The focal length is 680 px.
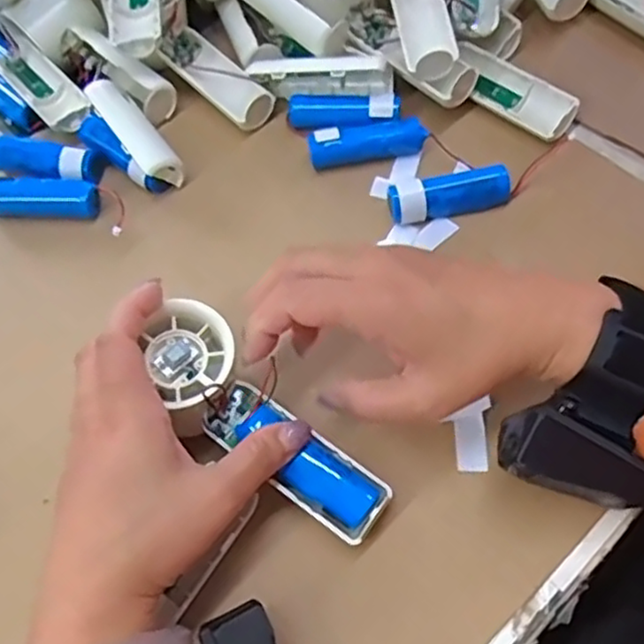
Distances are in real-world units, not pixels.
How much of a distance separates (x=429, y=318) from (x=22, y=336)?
0.826ft

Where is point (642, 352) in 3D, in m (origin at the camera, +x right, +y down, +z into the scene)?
(0.136, 0.013, 0.288)

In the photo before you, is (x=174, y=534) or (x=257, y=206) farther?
(x=257, y=206)

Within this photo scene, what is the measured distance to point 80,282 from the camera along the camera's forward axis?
415 millimetres

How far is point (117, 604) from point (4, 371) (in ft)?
0.635

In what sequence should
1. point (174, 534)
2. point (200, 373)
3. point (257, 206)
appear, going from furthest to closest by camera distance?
point (257, 206) > point (200, 373) > point (174, 534)

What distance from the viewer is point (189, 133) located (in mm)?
459

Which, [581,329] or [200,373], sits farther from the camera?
[200,373]

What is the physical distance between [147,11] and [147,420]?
11.17 inches

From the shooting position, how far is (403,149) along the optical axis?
439 millimetres

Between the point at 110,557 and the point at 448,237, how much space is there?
0.264 m

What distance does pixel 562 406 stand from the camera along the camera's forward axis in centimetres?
30.5

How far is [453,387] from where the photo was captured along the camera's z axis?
0.973 feet

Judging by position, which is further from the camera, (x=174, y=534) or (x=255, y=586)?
(x=255, y=586)

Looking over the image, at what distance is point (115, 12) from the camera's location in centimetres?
44.2

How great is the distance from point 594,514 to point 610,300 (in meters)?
0.106

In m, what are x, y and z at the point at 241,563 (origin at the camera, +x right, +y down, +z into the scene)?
(-0.038, 0.114, 0.322)

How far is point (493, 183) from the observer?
0.405 meters

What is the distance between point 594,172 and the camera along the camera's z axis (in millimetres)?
427

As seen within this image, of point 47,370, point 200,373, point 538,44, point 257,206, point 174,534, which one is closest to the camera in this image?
point 174,534

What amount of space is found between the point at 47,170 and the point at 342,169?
0.629 ft

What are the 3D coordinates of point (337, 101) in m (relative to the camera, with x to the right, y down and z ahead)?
(0.010, -0.145, 0.448)

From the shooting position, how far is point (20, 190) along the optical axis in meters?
0.423
